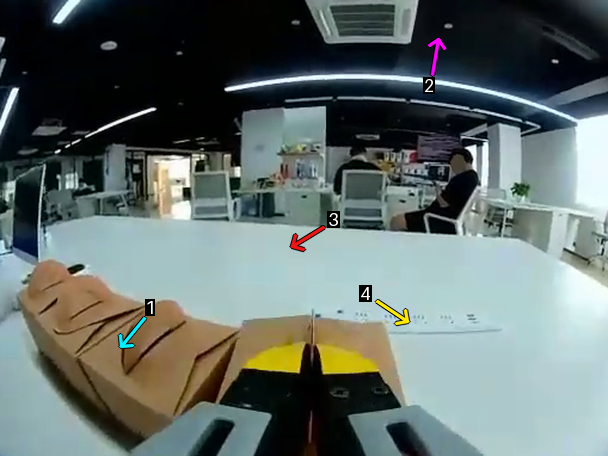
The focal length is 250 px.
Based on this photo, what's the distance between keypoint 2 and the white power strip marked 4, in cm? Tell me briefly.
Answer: Around 308.8 centimetres, point to point.
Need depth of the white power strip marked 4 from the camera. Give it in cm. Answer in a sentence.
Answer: It's about 31.2 centimetres away.
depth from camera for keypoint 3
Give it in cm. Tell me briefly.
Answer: About 68.2 centimetres.
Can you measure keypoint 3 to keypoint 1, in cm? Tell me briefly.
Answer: Close to 56.5 centimetres.
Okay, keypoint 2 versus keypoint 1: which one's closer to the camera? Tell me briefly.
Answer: Closer: keypoint 1
